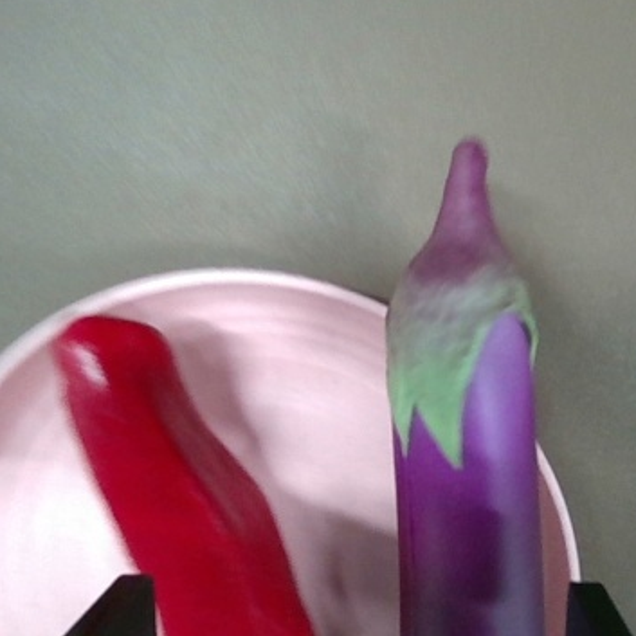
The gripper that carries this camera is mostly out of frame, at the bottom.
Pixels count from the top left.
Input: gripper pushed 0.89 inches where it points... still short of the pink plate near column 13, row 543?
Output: yes
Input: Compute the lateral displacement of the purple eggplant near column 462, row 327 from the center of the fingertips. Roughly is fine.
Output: Approximately 2 centimeters right.
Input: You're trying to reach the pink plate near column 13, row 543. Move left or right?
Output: Going by the photo, left.
